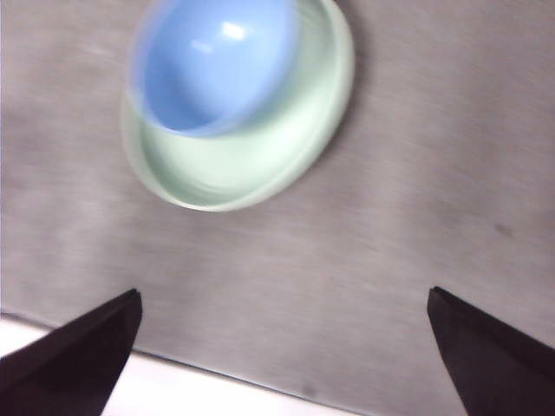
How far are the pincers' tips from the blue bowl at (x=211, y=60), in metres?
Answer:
0.28 m
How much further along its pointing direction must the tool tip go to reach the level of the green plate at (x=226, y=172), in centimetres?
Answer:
20 cm
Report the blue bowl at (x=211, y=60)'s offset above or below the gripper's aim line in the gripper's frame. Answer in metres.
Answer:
up: 0.07 m
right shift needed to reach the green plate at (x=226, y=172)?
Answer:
no
